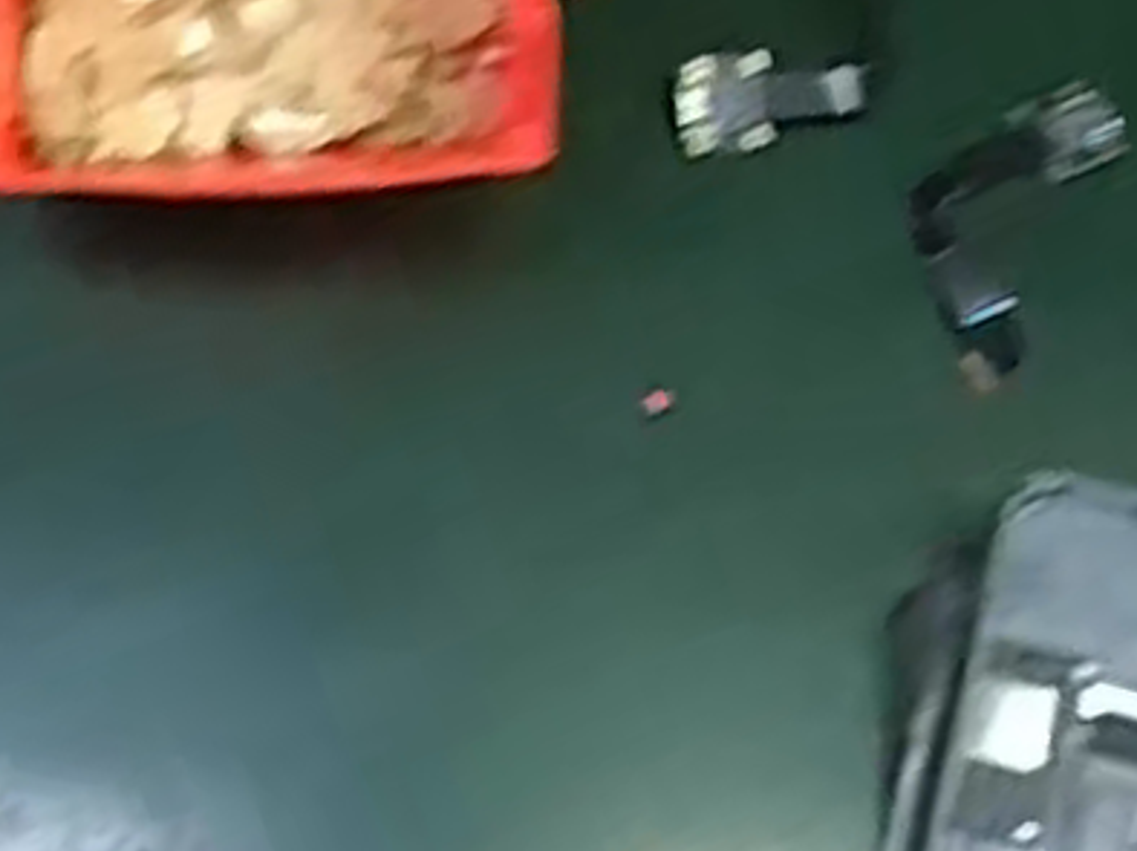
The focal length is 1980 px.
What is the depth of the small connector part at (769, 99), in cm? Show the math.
Edges: (669, 112), (870, 88)
True span ≈ 4.6 cm
Apparent span = √((870 - 669)² + (112 - 88)²) = 202 px
Depth = focal length · true span / apparent span = 1980 · 4.6 / 202 = 45.1 cm
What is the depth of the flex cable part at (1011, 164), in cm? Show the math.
Edges: (1105, 93), (962, 374)
True span ≈ 7.1 cm
Apparent span = √((1105 - 962)² + (374 - 93)²) = 315 px
Depth = focal length · true span / apparent span = 1980 · 7.1 / 315 = 44.6 cm
